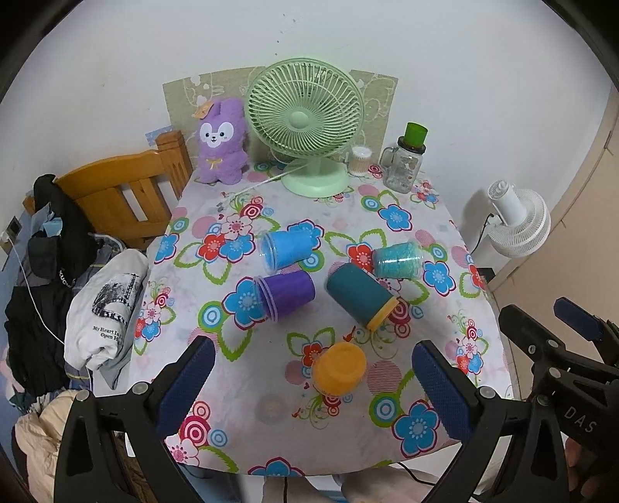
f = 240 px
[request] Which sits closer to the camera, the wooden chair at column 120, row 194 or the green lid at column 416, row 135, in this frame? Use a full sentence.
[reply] Comparing the wooden chair at column 120, row 194 with the green lid at column 416, row 135, the nearer to the camera is the green lid.
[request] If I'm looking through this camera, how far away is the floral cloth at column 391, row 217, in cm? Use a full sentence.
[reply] The floral cloth at column 391, row 217 is at a depth of 52.9 centimeters.
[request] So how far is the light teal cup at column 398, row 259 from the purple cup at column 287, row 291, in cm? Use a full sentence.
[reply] The light teal cup at column 398, row 259 and the purple cup at column 287, row 291 sit about 19.6 centimeters from each other.
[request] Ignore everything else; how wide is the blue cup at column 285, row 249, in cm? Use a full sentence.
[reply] A gripper closing on the blue cup at column 285, row 249 needs an opening of about 5.9 centimeters.
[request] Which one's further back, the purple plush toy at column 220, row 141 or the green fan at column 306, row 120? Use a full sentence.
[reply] Given the purple plush toy at column 220, row 141 and the green fan at column 306, row 120, the farther one from the lens is the purple plush toy.
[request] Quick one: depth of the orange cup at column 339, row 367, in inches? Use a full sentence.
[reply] Measured from the camera, the orange cup at column 339, row 367 is 10.4 inches away.
